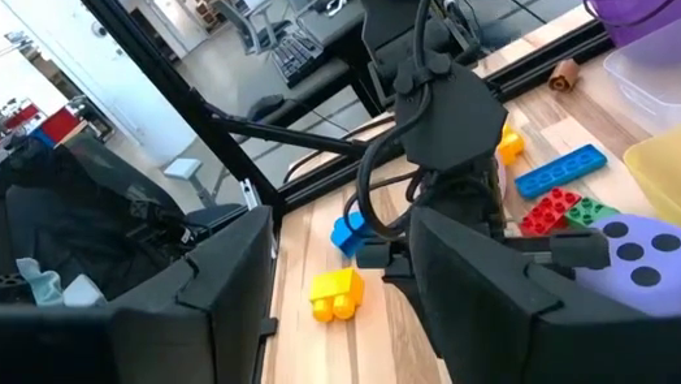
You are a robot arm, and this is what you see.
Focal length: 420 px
Should the jaws be shifted right to match up with the purple die? (yes/no)
Answer:
Yes.
How much do the fingers need to go left or right to get in line with the yellow tray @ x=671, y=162?
Answer:
Right by 33.5cm.
How far does the hand need to go straight ahead to be even with the purple die?
Answer:
14.7cm.
